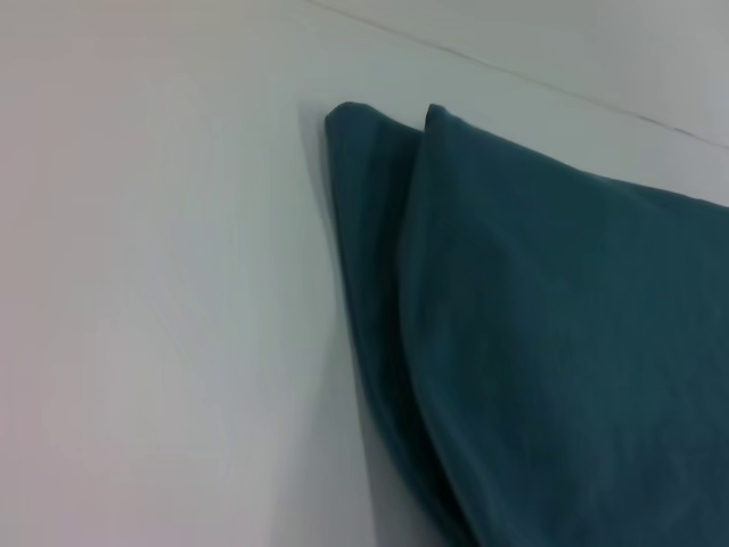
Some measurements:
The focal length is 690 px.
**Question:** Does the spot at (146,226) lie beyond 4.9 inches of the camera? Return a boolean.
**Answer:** true

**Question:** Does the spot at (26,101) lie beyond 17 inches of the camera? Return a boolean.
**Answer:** false

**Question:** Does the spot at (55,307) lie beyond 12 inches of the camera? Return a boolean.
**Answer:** false

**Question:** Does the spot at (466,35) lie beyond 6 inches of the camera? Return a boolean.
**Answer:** true

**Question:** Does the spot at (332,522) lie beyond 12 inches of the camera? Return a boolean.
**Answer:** false

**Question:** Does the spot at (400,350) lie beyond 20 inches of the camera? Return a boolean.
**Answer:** false

